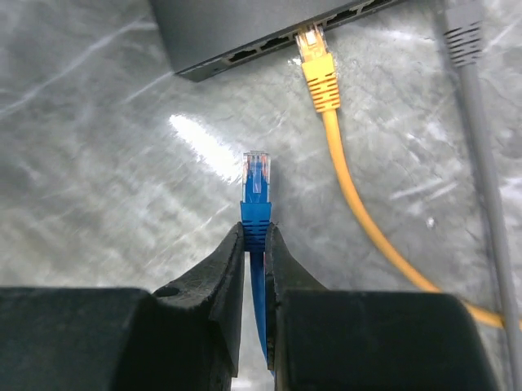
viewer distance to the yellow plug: 13 cm.
